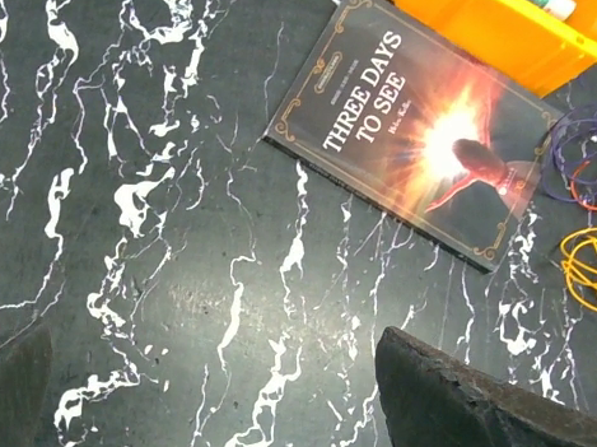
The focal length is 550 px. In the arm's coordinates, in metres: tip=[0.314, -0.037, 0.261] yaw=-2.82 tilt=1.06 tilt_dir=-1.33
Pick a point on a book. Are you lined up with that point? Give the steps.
Book: pixel (401, 117)
Spot straight below the gripper: (161, 353)
Error right in the picture ≈ 0.184 m
Error up in the picture ≈ 0.184 m
Picture right, in the arm's axes = (cos(yaw), sin(yaw)) = (cos(-2.82), sin(-2.82)) = (-0.949, -0.316)
Picture up, in the arm's axes = (-sin(yaw), cos(yaw)) = (0.316, -0.949)
Move = error right × picture right + error up × picture up = 0.184 × (-0.949, -0.316) + 0.184 × (0.316, -0.949) = (-0.116, -0.233) m
Target = tip + move = (0.314, -0.037) + (-0.116, -0.233) = (0.198, -0.270) m
Length of the move = √((-0.116)² + (-0.233)²) = 0.260 m
Lined up (within 0.02 m)? 0.260 ≥ 0.02, so no
